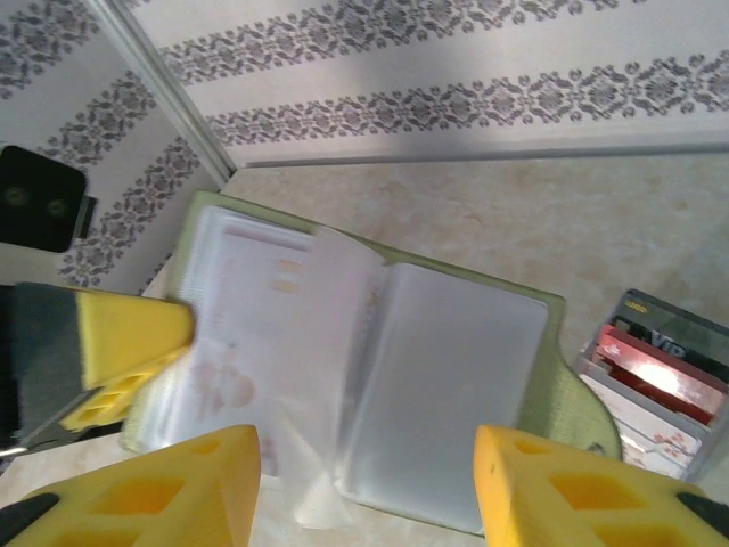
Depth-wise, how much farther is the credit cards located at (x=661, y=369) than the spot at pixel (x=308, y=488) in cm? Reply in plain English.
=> 17.2cm farther.
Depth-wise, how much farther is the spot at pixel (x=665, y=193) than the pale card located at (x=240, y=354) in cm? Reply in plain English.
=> 33.3cm farther.
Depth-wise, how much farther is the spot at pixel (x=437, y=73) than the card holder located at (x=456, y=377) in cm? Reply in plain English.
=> 42.8cm farther.
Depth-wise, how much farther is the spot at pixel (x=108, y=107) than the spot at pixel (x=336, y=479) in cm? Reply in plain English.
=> 56.5cm farther.
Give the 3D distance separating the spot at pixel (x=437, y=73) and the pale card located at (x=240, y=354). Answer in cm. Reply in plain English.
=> Around 54.8cm, point to point.
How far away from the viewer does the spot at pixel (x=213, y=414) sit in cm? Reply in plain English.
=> About 16.7cm from the camera.
